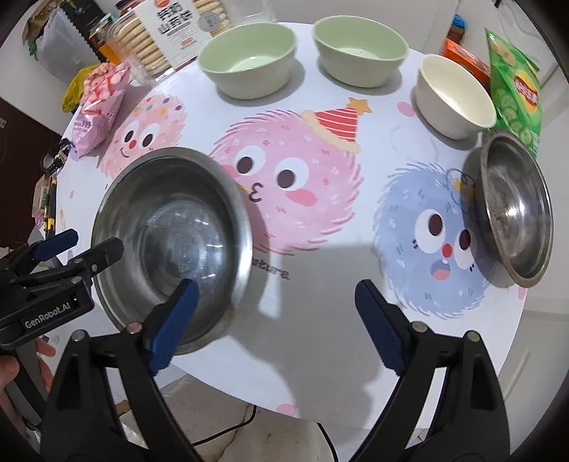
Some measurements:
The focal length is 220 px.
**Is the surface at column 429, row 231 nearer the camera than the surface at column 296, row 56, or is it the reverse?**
The surface at column 429, row 231.

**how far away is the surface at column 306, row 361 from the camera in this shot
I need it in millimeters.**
About 177 mm.

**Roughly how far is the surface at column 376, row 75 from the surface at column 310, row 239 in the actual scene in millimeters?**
About 199 mm.

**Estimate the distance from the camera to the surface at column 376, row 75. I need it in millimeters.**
About 185 mm.

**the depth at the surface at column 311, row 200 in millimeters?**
About 204 mm.

